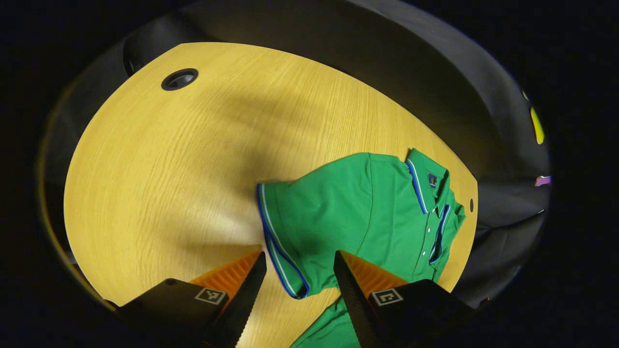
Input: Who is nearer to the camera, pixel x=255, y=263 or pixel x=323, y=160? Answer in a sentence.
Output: Pixel x=255, y=263 and pixel x=323, y=160 differ in depth, and the closer of them is pixel x=255, y=263.
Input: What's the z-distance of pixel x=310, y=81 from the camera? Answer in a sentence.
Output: The distance from the camera to pixel x=310, y=81 comes out to 0.183 m.
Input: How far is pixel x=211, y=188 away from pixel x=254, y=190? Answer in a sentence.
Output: The direct distance between pixel x=211, y=188 and pixel x=254, y=190 works out to 0.046 m.
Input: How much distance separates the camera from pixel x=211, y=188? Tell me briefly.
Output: Pixel x=211, y=188 appears at a camera distance of 0.135 m.
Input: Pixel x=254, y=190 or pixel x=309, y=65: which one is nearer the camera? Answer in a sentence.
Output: Between pixel x=254, y=190 and pixel x=309, y=65, the one closer to the camera is pixel x=254, y=190.
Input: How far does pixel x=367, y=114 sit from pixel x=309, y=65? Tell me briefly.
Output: From pixel x=309, y=65 to pixel x=367, y=114 it is 0.127 m.
